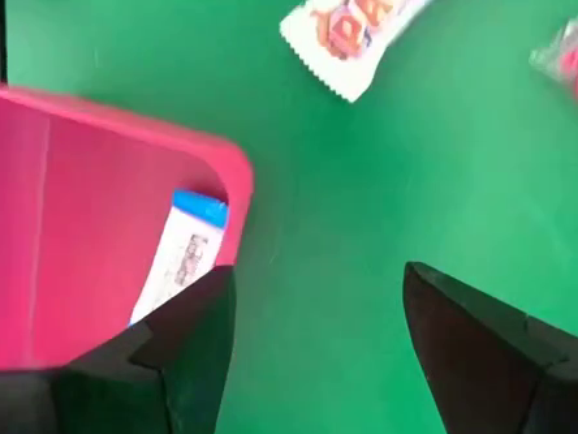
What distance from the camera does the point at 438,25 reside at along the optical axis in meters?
0.175

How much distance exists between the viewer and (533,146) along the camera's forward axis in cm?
18.2

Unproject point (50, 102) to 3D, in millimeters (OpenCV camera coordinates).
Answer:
(-83, -40, 144)

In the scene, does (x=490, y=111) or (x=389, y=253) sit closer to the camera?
(x=490, y=111)

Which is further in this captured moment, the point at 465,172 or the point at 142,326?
the point at 465,172

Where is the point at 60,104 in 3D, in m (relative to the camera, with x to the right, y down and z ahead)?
(-0.081, -0.040, 0.147)

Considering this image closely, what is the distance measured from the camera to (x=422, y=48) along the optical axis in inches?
7.01

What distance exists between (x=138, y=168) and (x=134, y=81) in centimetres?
4.2

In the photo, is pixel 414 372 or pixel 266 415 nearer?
pixel 414 372

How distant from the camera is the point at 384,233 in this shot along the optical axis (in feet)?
0.663

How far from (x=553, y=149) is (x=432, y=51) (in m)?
0.066

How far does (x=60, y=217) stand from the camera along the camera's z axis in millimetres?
225

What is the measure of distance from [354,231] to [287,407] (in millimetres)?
111

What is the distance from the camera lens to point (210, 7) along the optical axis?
0.186 m

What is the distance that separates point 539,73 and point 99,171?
20.6cm

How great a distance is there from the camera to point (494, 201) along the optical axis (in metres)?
0.190

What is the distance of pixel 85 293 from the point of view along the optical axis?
23.4 centimetres
